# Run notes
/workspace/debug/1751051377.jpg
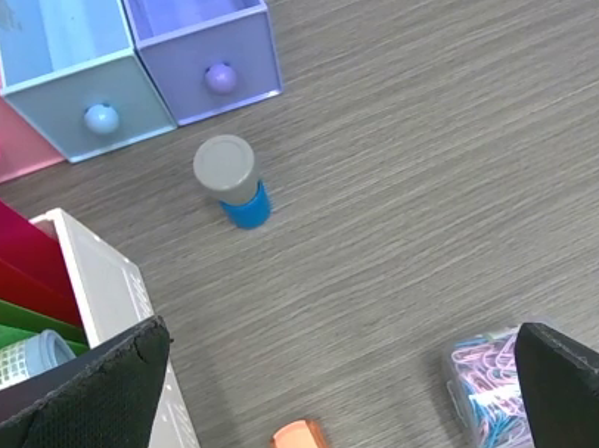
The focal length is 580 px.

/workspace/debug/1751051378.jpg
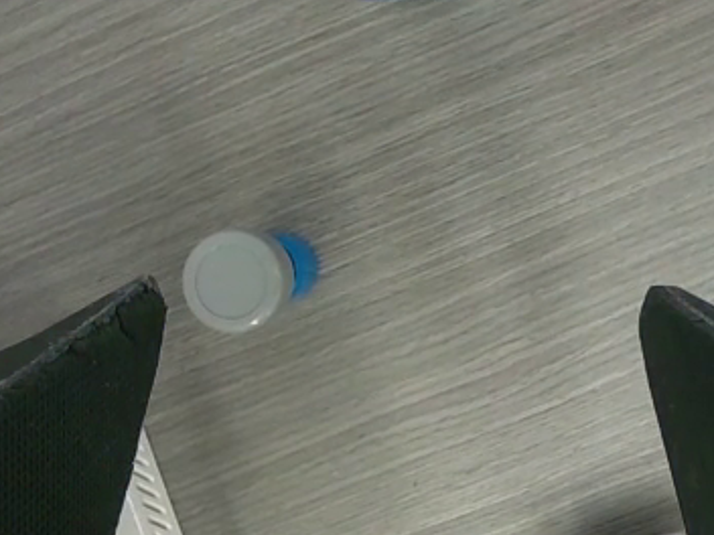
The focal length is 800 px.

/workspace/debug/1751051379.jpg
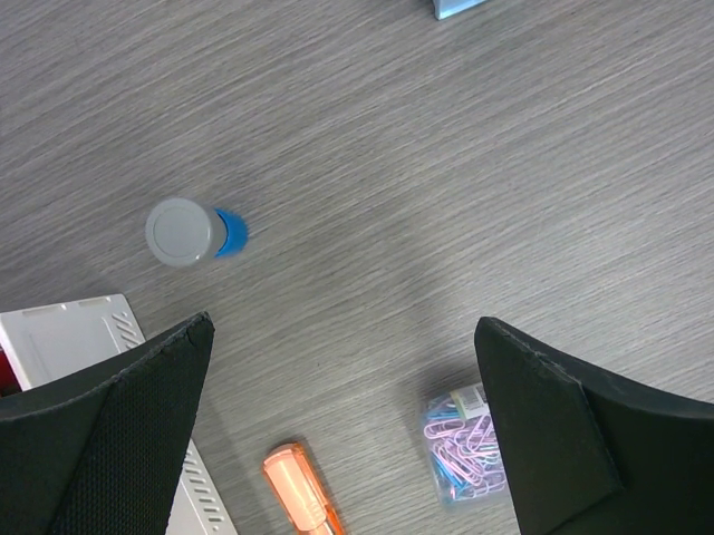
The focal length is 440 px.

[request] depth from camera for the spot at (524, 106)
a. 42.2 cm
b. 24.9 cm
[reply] b. 24.9 cm
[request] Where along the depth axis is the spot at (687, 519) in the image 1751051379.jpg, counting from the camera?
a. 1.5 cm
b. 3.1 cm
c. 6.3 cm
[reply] c. 6.3 cm
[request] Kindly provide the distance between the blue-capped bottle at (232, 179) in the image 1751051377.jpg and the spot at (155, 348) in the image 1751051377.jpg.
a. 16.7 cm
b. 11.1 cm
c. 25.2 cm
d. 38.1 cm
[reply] a. 16.7 cm
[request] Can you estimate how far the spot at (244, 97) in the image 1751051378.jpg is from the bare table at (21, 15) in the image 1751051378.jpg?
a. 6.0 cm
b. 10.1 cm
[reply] b. 10.1 cm
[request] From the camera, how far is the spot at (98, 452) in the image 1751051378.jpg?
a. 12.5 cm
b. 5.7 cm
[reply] a. 12.5 cm
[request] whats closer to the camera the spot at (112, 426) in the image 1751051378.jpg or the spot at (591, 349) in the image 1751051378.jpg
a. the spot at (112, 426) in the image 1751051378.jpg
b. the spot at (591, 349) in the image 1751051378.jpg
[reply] a. the spot at (112, 426) in the image 1751051378.jpg
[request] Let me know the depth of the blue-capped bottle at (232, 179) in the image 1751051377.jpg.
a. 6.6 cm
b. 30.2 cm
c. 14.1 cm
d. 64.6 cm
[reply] b. 30.2 cm
